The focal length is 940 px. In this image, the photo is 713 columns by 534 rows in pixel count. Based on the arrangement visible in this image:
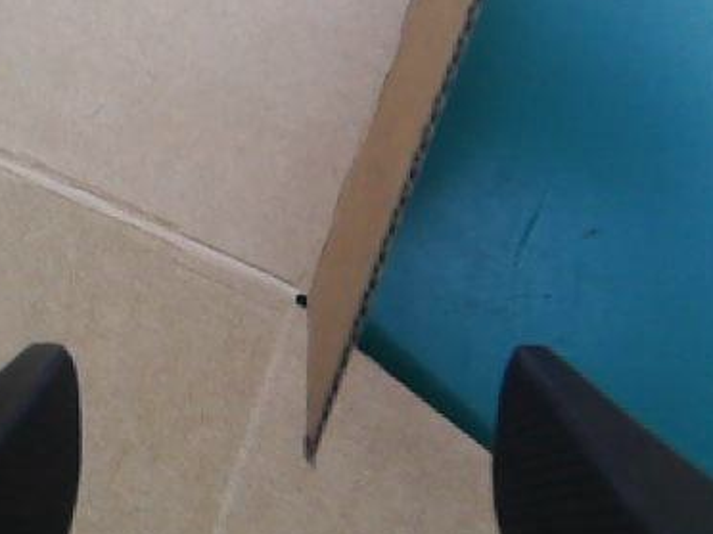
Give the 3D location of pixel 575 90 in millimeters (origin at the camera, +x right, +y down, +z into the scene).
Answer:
(49, -40, 214)

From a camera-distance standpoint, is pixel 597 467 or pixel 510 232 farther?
pixel 510 232

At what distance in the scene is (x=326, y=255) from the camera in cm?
23.5

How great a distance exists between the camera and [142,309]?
0.255 m

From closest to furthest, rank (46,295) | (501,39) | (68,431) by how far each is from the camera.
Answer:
1. (68,431)
2. (501,39)
3. (46,295)

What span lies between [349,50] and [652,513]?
0.509 ft

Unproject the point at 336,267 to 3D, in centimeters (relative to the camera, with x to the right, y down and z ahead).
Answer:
(-0.5, 0.0, 23.0)

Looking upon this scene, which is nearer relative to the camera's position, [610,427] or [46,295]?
[610,427]

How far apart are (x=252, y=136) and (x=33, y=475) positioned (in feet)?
0.466

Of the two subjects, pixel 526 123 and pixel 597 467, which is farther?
pixel 526 123

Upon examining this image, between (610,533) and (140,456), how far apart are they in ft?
0.647

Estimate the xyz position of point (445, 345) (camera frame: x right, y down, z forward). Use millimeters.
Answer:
(22, 19, 239)

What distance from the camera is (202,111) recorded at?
23.5 cm

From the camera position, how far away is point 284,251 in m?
0.240

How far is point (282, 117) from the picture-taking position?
0.756ft

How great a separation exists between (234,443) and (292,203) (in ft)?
0.227

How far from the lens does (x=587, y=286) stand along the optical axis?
22.6cm

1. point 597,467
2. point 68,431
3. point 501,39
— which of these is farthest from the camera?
point 501,39

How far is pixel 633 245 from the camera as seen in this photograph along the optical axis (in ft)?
0.726

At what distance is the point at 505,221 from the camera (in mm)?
227

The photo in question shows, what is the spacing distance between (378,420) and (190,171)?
0.260 feet

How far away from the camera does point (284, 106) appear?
0.753ft

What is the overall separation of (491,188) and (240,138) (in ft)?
0.206
